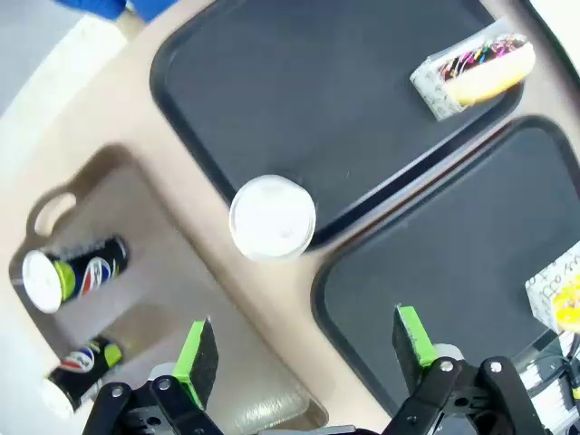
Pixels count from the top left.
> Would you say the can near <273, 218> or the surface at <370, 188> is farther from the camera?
surface at <370, 188>
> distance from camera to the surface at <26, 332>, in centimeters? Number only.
37.4
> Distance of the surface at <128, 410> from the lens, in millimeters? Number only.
85
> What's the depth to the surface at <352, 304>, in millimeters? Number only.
318
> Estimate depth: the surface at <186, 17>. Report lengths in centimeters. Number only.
28.7
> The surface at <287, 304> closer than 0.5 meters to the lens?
Yes.
